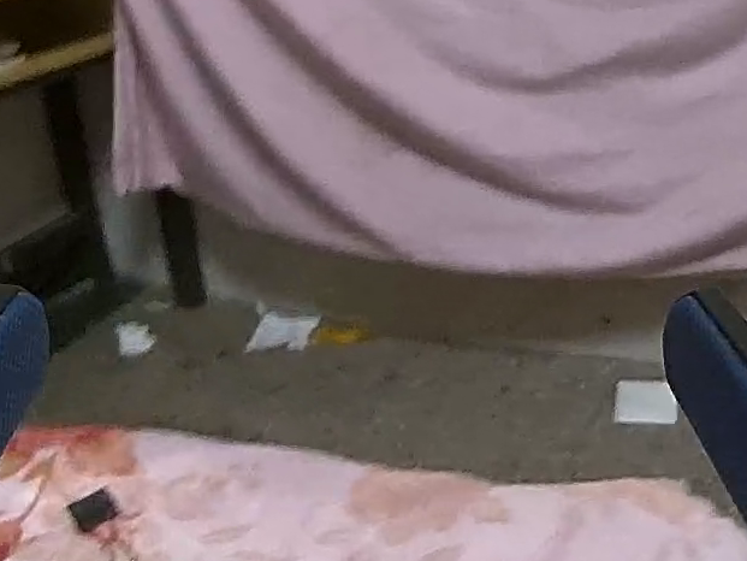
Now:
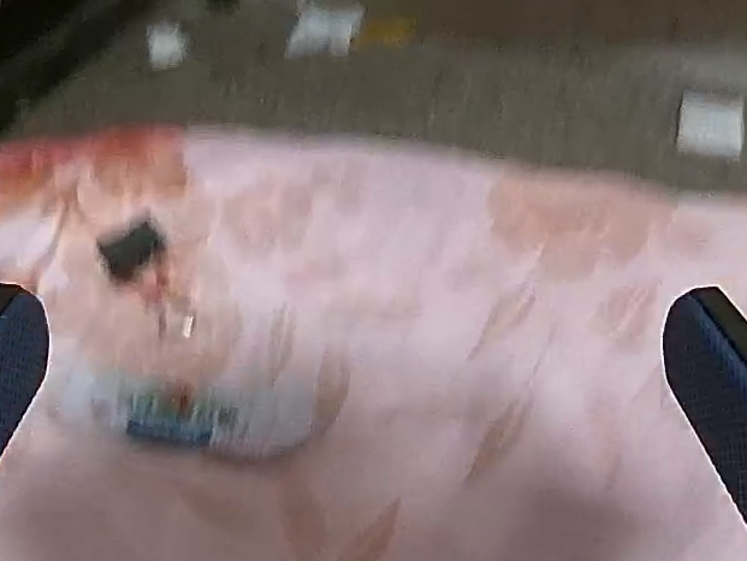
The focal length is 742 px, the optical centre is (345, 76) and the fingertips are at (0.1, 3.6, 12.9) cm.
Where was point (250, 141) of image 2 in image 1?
[186, 444]
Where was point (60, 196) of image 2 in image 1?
[40, 469]
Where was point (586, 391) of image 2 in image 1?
out of view
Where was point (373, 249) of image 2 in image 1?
[265, 519]
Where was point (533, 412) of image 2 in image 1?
out of view
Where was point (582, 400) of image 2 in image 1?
out of view
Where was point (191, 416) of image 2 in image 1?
out of view
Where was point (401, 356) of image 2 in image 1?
out of view
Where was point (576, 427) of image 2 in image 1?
out of view
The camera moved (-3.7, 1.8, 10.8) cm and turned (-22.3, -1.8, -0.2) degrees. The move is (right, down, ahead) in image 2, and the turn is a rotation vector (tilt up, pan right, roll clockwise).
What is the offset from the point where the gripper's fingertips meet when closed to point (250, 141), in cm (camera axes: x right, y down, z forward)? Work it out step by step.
In image 1: (186, 444)
Lens distortion: too large to triangulate
Depth by eye ≈ 30.6 cm
Right of the camera = (x - centre x) * depth / focal length = (250 - 345) * 30.6 / 742 = -3.9 cm
Down from the camera = (y - centre y) * depth / focal length = (141 - 76) * 30.6 / 742 = 2.7 cm
From the fingertips = (right, down, depth) - fingertips = (-3.9, 2.7, 30.6) - (0.1, 3.6, 12.9) = (-4.0, -0.9, 17.7) cm
Would the fingertips close on that exact spot? no
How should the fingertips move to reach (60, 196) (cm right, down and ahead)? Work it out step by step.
In image 1: (40, 469)
Lens distortion: too large to triangulate
Depth by eye ≈ 28.4 cm
Right of the camera ≈ -11.6 cm
Down from the camera ≈ 4.9 cm
From the fingertips = (right, down, depth) - fingertips = (-11.6, 4.9, 28.4) - (0.1, 3.6, 12.9) = (-11.7, 1.3, 15.5) cm
Would the fingertips close on that exact spot? no
